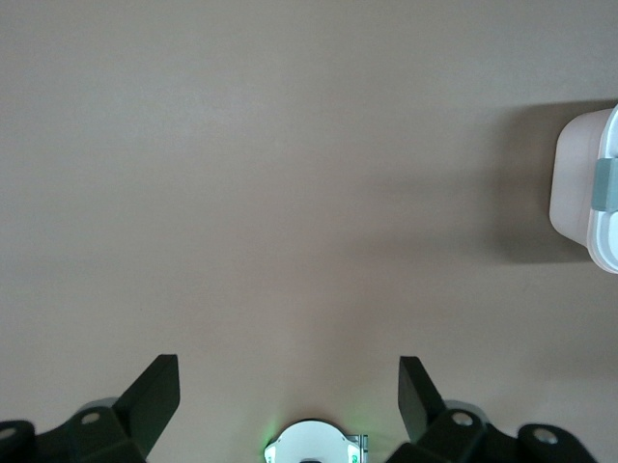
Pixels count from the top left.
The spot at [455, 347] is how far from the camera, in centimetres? 68.8 centimetres
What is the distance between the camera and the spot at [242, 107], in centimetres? 58.5 centimetres
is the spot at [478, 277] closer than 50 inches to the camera yes
